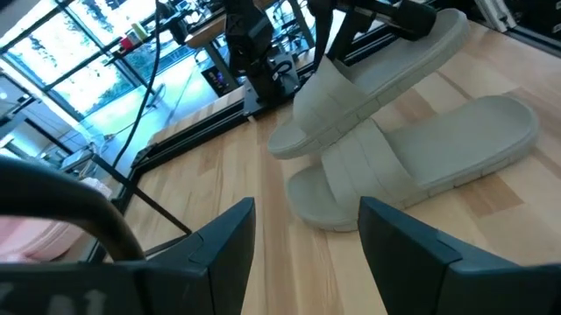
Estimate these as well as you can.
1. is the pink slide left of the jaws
Yes.
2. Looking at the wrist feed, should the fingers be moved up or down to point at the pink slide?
Down.
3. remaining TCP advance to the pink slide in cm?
9.5 cm.
